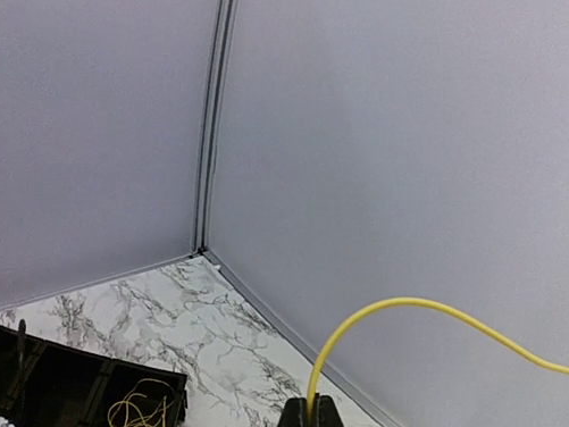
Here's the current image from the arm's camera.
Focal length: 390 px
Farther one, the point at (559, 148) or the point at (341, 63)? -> point at (341, 63)
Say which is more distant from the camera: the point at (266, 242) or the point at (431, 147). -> point at (266, 242)
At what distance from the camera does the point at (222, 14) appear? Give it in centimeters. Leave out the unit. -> 74.6
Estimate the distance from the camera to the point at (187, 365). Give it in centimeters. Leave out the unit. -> 64.0
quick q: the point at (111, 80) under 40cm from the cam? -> No.
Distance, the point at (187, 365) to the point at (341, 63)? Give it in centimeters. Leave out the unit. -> 56.2
